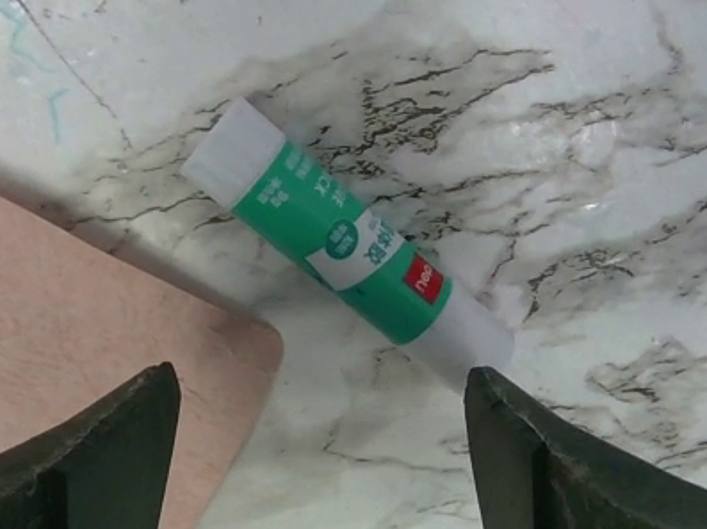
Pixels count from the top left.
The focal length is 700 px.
(1) Looking at the picture, what's the actual width of the green glue stick?
Solution: 1.8 centimetres
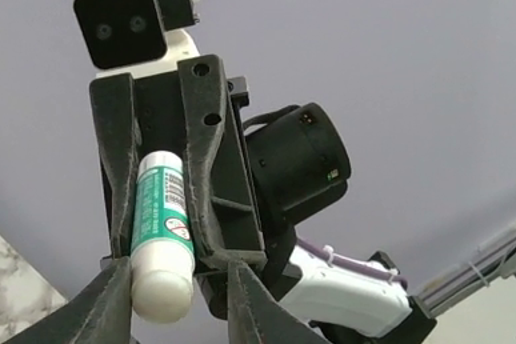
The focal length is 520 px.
(2) Looking at the picture, what's the actual width of the small white cylinder?
Solution: 1.8 centimetres
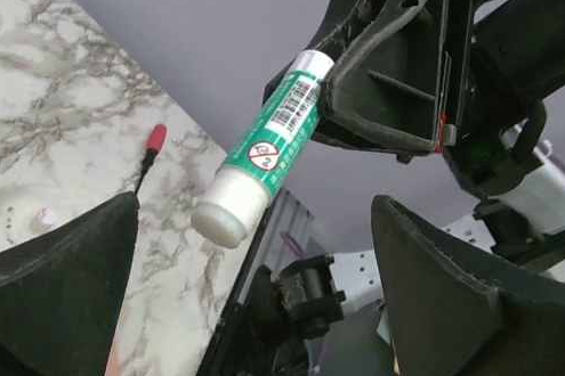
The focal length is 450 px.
(3) Looking at the picture, what's the actual width of the small white cap at (236, 199)?
Solution: 1.8 centimetres
